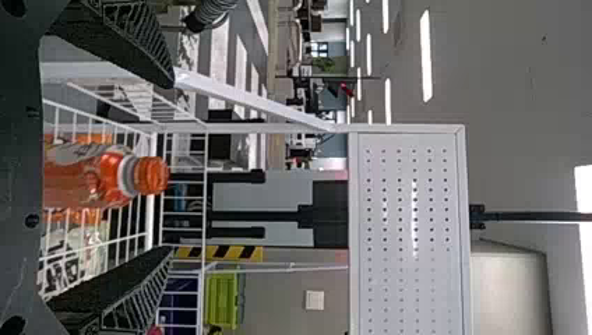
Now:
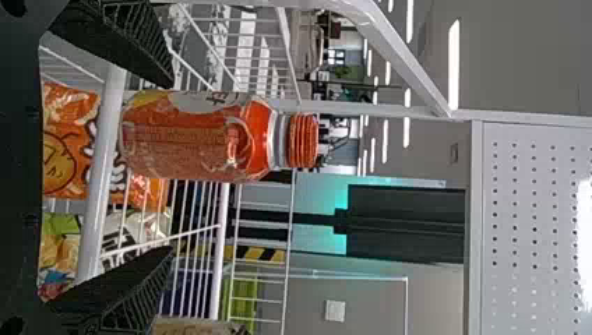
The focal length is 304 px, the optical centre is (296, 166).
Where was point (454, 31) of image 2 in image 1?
[424, 21]
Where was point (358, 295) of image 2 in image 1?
[334, 284]
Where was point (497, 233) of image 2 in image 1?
[371, 225]
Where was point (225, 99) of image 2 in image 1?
[86, 152]
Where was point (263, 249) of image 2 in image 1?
[242, 246]
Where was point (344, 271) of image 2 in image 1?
[321, 262]
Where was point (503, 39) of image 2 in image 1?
[467, 28]
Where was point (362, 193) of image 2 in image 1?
[323, 188]
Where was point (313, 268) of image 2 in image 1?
[290, 262]
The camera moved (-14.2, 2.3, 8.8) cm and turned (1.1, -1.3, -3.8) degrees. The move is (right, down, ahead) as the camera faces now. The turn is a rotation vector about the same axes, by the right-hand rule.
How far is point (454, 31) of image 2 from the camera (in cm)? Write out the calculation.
Match in image 1: (424, 21)
Lens distortion: small
Without the rotation = (424, 21) rotated by (-1.1, 1.3, 3.8) degrees = (440, 36)
Disparity in x = 440 - 454 = -14 px
Pixels from centre = 440 - 296 = 144 px
Depth = (focal length * move right - pixels from centre * move ahead) / disparity = (304 * (-14.2) - 144 * 8.8) / (-14) = (-4316.8 - 1267.2) / (-14) = -5584 / (-14) = 398.9 cm
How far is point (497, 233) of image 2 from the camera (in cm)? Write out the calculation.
Match in image 1: (371, 225)
Lens distortion: small
Without the rotation = (371, 225) rotated by (-1.1, 1.3, 3.8) degrees = (374, 237)
Disparity in x = 374 - 497 = -123 px
Pixels from centre = 374 - 296 = 78 px
Depth = (focal length * move right - pixels from centre * move ahead) / disparity = (304 * (-14.2) - 78 * 8.8) / (-123) = (-4316.8 - 686.4) / (-123) = -5003.2 / (-123) = 40.7 cm
